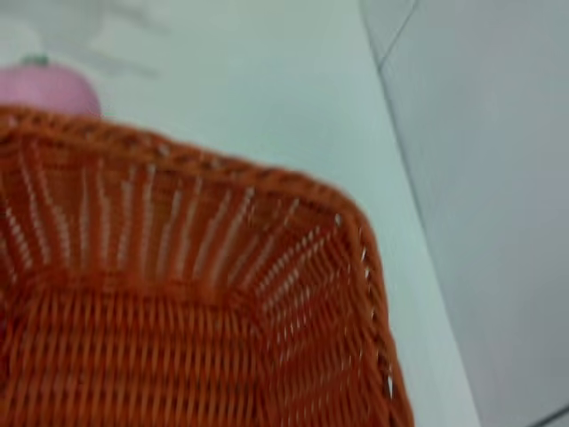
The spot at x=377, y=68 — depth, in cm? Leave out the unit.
57.4

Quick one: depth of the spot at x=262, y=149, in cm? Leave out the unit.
43.4

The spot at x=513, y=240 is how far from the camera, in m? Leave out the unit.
0.341

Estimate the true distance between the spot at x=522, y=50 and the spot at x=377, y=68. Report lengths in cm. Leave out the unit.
23.0

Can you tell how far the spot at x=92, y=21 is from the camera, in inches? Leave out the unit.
16.7

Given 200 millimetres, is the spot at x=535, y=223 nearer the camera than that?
No

